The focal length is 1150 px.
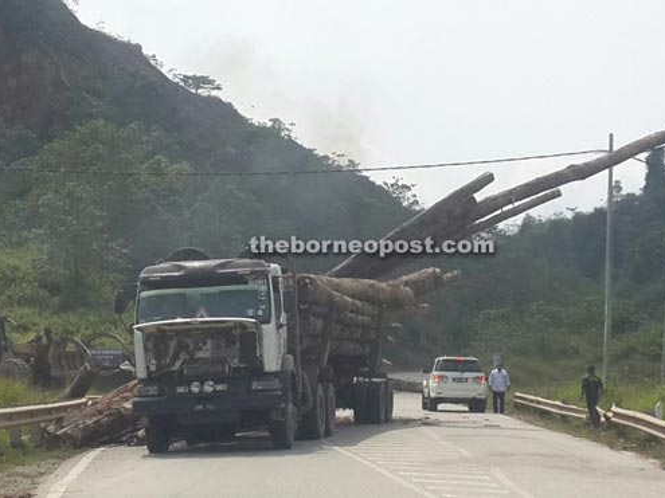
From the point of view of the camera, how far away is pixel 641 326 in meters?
73.4

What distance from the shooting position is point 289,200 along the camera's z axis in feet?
245

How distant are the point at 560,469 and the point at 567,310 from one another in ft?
210

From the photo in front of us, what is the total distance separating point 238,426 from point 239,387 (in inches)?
42.6

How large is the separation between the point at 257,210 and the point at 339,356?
41.0m

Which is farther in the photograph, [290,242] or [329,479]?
[290,242]

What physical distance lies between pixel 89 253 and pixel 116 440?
3633 cm

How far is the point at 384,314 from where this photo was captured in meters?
27.6

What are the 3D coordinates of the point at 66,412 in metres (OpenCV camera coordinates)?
(-4.74, 2.92, 20.71)

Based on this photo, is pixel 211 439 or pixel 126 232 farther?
pixel 126 232

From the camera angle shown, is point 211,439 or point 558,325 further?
point 558,325

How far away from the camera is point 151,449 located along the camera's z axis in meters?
18.3

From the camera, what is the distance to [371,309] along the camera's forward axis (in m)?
26.1

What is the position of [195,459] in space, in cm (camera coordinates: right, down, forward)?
(-199, 307, 1683)

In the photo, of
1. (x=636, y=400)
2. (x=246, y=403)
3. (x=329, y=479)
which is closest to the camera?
(x=329, y=479)

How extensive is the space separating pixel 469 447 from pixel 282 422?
3.33 metres

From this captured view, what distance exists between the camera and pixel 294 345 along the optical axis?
1952cm

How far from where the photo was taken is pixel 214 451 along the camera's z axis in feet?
61.1

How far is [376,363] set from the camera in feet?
91.3

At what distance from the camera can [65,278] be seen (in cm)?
5565

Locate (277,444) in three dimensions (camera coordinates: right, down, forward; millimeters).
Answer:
(-876, 3123, 18371)

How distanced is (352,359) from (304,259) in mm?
35485

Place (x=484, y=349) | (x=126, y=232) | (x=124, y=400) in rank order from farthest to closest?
(x=484, y=349)
(x=126, y=232)
(x=124, y=400)
